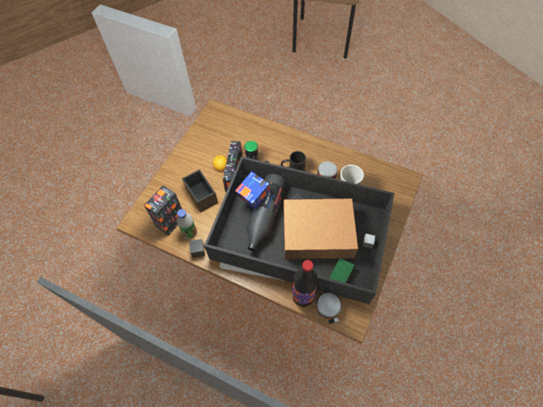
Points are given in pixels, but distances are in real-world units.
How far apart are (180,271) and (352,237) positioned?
3.697 ft

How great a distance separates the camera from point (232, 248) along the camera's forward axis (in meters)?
1.576

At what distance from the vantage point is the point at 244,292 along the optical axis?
2203mm

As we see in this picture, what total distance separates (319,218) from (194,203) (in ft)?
1.669

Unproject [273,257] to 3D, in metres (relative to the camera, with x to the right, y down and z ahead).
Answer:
(0.006, 0.200, 1.555)

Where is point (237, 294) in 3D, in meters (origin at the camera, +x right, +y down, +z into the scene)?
(-0.176, 0.476, 2.198)

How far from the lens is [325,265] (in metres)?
1.535

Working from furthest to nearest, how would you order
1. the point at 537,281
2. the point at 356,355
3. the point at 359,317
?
1. the point at 537,281
2. the point at 356,355
3. the point at 359,317

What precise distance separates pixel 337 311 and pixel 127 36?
1968mm

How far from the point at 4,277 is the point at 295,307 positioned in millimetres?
1733

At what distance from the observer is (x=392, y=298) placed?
216.9 cm

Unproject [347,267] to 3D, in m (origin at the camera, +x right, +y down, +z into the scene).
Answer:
(0.271, 0.230, 1.498)

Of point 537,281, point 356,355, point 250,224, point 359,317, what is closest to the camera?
point 359,317

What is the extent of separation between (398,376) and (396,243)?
795 mm

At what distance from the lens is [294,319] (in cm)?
212.7

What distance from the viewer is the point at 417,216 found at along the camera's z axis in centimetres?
240.5

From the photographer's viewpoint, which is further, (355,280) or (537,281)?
(537,281)

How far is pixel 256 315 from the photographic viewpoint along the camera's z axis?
2139mm

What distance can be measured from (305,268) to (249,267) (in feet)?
1.129

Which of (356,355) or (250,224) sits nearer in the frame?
(250,224)

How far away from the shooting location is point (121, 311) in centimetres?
216.5

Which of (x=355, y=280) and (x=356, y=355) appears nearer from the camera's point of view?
(x=355, y=280)

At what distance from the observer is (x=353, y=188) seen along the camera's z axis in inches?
62.59
